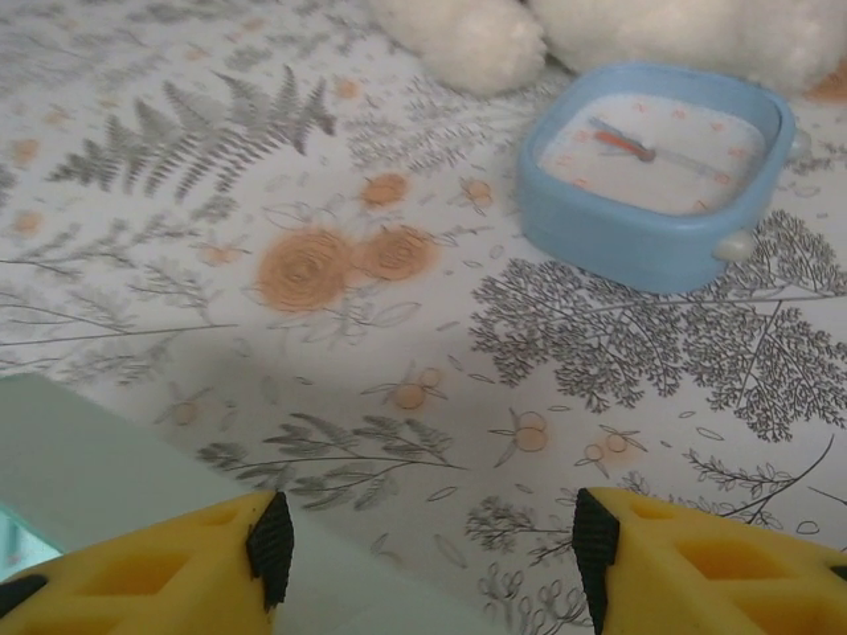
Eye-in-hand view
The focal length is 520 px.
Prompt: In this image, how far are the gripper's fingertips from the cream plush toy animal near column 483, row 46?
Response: 0.225 m.

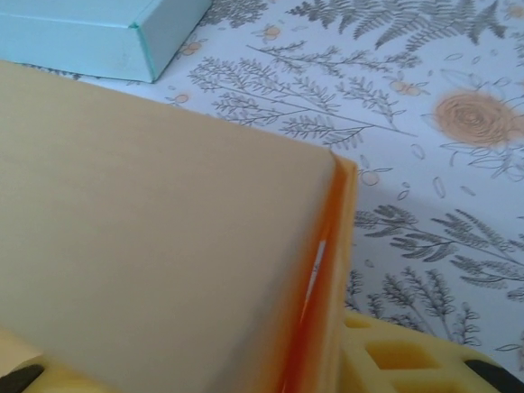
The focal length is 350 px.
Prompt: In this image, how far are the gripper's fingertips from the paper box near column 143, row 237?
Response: 0.038 m.

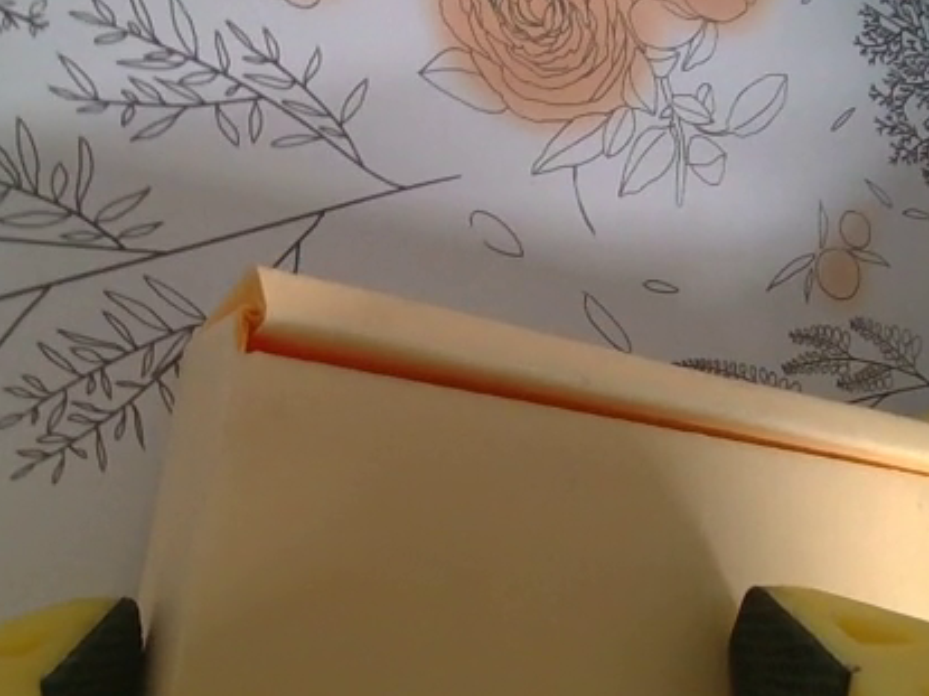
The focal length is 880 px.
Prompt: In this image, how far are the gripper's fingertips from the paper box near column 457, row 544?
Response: 0.017 m.

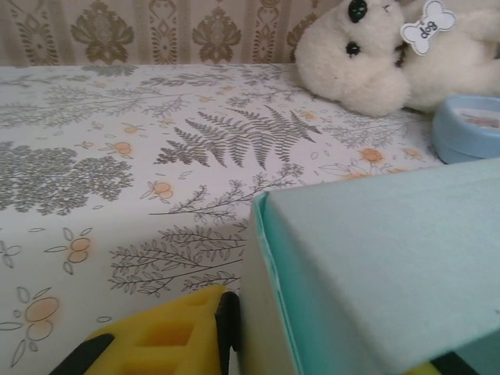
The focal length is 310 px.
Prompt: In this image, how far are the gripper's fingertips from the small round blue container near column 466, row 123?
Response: 0.257 m.

